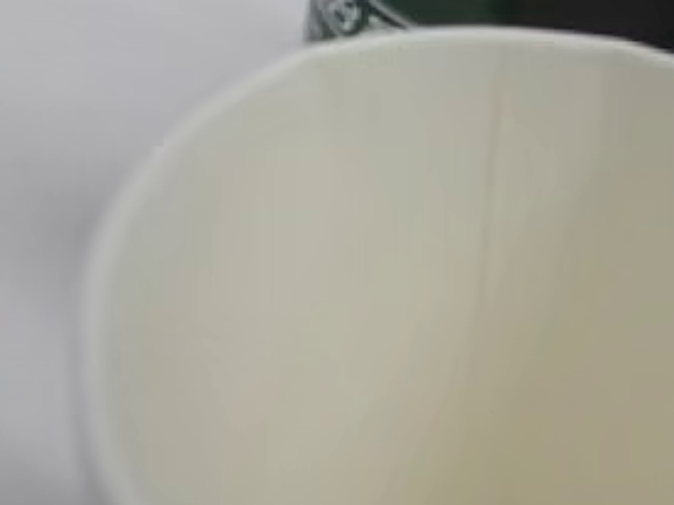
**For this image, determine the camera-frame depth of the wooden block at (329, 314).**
Not in frame.

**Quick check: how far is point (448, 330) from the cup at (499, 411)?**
Approx. 0.015 m.

